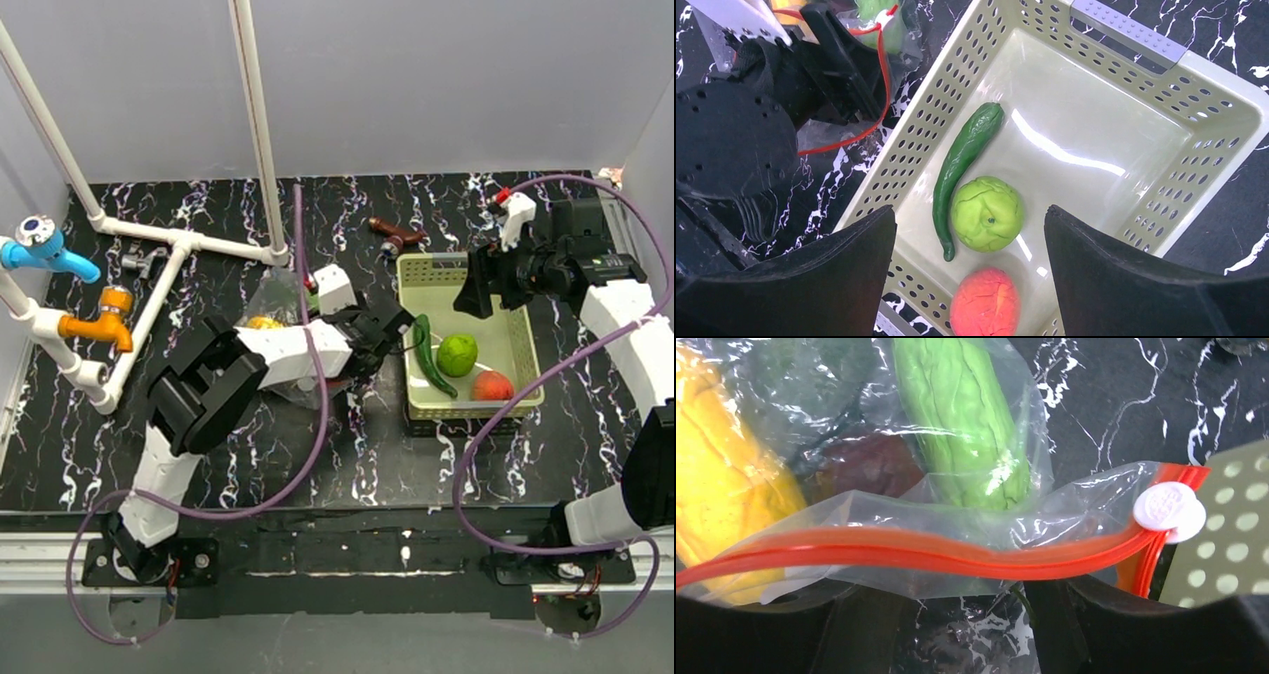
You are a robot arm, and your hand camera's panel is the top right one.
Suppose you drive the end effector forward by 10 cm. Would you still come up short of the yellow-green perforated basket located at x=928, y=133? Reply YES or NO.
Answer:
YES
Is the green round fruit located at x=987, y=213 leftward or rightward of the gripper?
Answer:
right
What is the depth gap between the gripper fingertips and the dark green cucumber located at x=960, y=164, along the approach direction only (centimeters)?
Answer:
10.8 cm
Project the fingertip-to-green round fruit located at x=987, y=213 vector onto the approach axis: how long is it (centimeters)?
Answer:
4.9 cm
